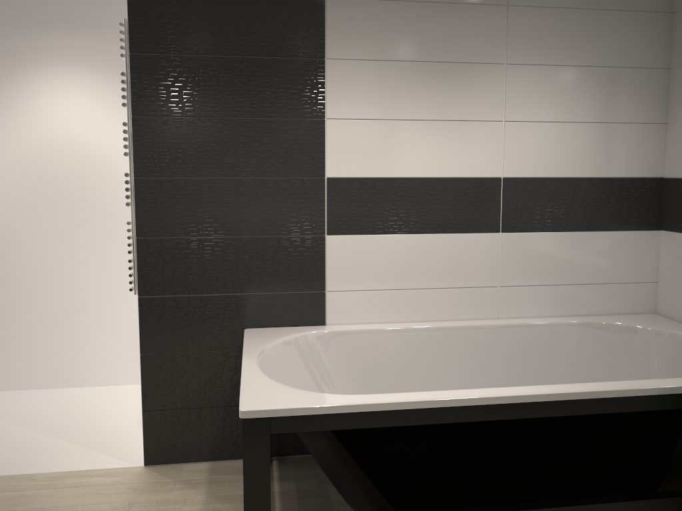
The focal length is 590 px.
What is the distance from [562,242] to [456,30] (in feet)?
3.95

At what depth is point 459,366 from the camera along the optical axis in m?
2.93

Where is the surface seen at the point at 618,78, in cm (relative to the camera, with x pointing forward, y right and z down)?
(301, 142, -81)

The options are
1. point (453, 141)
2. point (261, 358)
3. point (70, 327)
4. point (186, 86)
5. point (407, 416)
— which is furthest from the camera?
point (70, 327)

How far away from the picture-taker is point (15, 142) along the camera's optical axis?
3.74m

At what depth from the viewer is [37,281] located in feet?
12.6

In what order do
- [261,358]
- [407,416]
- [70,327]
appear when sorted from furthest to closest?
[70,327] → [261,358] → [407,416]

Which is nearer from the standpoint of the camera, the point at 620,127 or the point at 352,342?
the point at 352,342

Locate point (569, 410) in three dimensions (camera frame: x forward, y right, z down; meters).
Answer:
(2.07, 0.80, 0.61)

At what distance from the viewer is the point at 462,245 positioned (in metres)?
2.99

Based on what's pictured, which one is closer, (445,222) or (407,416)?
(407,416)

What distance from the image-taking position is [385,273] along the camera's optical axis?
294 cm

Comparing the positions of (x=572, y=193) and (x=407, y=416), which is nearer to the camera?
(x=407, y=416)

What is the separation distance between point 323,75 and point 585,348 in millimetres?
1901

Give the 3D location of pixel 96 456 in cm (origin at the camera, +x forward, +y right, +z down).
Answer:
(299, -124, 112)

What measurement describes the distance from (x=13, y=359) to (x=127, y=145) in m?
2.03

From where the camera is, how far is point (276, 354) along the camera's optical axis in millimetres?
2623

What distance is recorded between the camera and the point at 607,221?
10.1ft

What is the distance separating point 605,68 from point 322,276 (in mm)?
1776

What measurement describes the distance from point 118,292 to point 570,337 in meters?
2.81

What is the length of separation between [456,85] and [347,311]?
48.7 inches

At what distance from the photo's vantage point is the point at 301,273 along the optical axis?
9.46ft

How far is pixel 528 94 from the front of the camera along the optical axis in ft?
9.69
